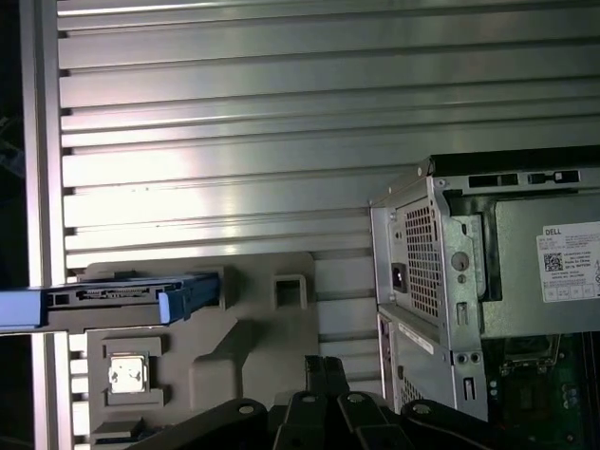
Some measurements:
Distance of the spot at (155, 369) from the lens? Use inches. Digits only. 13.7
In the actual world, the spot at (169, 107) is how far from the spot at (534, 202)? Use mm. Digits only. 326
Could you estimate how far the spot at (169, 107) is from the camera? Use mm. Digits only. 374
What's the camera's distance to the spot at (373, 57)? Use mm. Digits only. 380
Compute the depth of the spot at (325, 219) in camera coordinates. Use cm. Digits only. 36.8
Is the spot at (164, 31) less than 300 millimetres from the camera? Nope.
